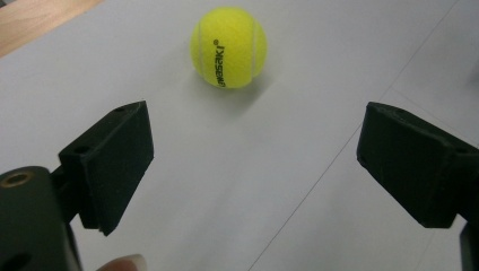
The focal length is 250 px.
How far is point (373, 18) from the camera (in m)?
0.289
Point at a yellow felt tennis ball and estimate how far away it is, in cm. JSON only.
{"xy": [228, 45], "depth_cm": 18.2}
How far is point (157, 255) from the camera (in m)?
0.169
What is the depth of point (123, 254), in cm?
16.8
